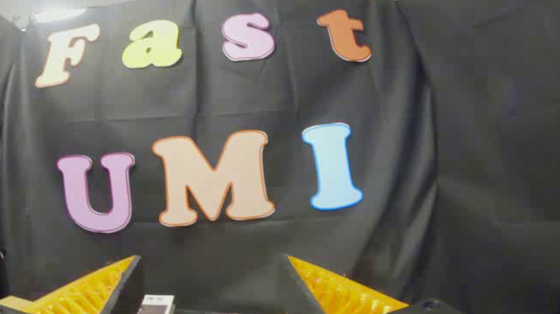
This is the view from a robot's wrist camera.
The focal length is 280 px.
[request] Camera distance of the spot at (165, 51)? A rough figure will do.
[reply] about 37 in
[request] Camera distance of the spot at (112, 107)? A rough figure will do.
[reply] about 34 in
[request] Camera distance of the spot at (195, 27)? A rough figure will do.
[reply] about 38 in
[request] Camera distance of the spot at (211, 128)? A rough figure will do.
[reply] about 35 in
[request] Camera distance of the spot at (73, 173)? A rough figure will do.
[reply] about 31 in
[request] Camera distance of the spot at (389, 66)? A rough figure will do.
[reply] about 41 in
